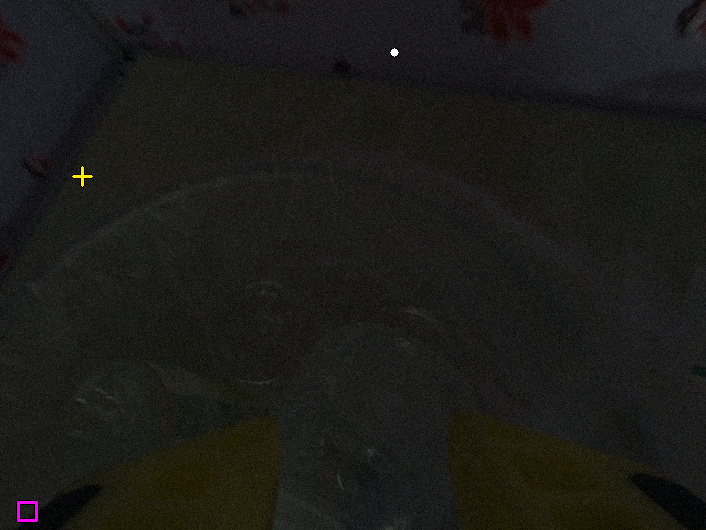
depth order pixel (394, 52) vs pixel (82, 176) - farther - Pixel (82, 176)
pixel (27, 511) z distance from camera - 18.6cm
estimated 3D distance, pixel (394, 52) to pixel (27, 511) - 51.2cm
